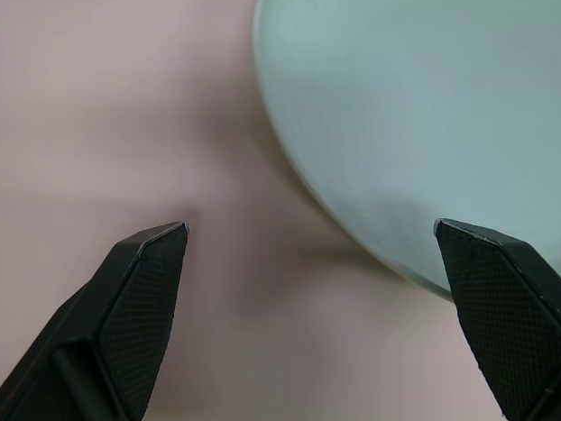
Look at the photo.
which is nearer, the point at <191, 233> or the point at <513, 390>
the point at <513, 390>
Less than 30 millimeters between the lens and the point at <105, 400>?
no
Find the distance between the point at <489, 260> and the camera. (in millimetres)
76 millimeters
closest to cam between the point at <547, 274> and the point at <252, 223>?
the point at <547, 274>
please estimate depth for the point at <371, 86>
(in millimetres)
131 millimeters
Estimate, in the real 3D scene, the distance from the point at <513, 390> to the point at <105, 400>. (in millimetres)
75 millimeters
Taking depth into account, what's the distance between the point at <371, 86> and the point at <547, 274> in millimetres?
88 millimeters
